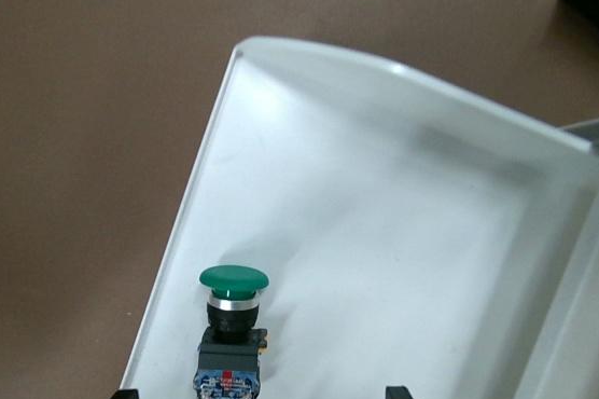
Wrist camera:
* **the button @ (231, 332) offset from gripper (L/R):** Left 0.8 in.
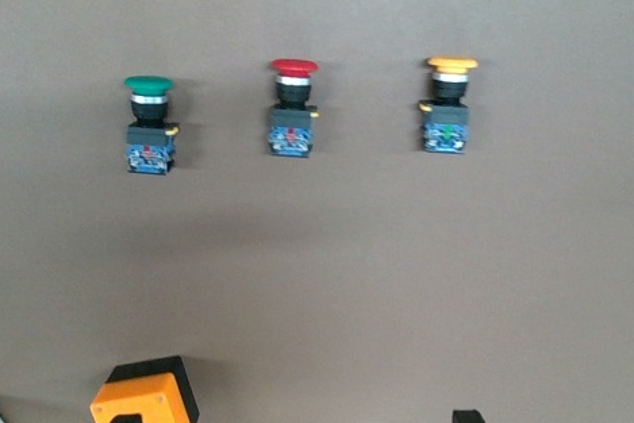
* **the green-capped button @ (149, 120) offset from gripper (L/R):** Left 5.4 in.
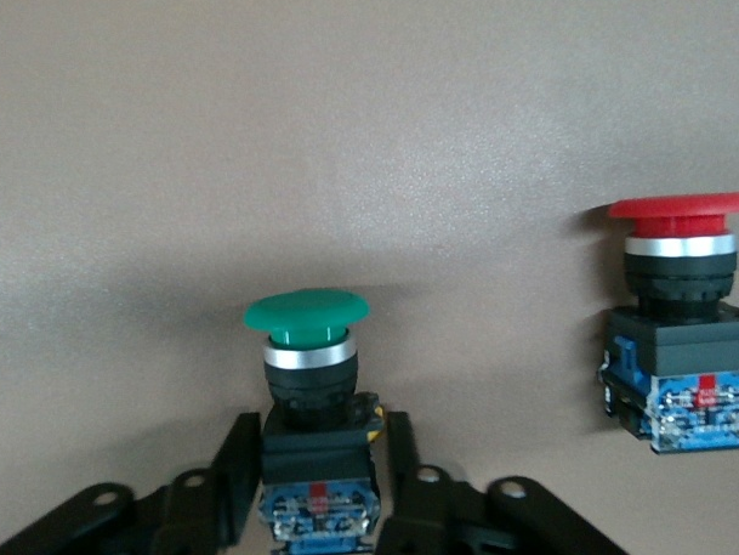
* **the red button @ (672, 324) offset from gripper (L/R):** Right 4.2 in.
